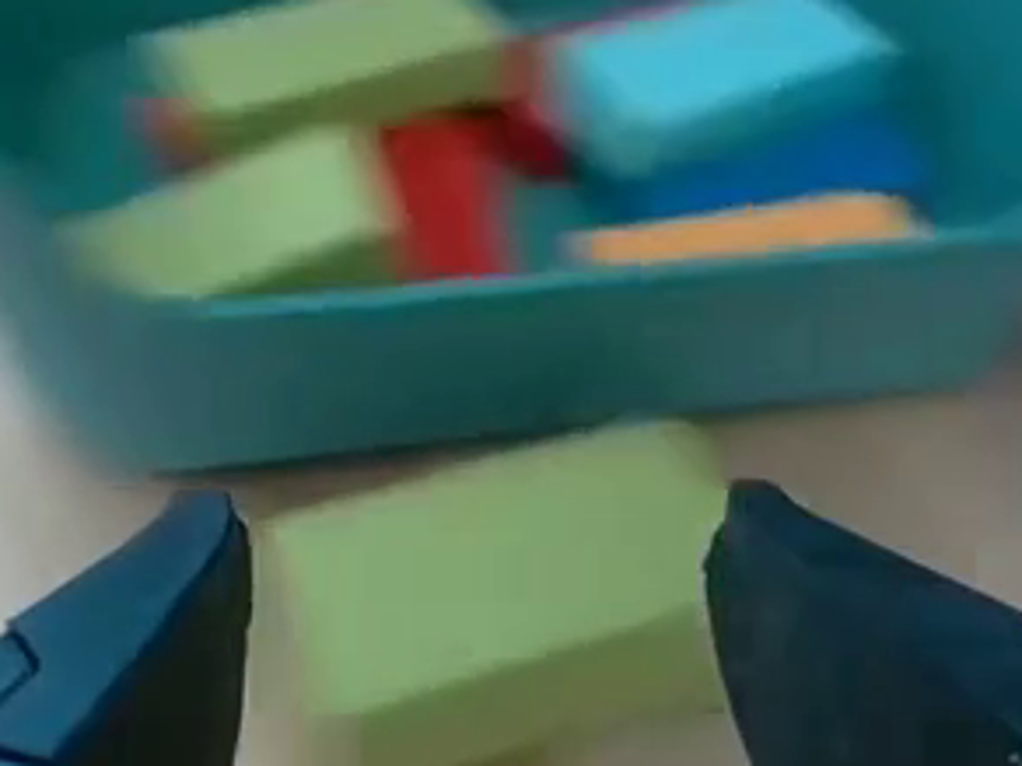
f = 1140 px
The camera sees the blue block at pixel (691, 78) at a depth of 22.1cm.
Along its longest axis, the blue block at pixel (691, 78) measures 6.5cm.
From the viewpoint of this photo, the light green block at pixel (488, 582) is 14.6cm away.
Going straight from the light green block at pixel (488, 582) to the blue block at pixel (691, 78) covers 12.2cm.
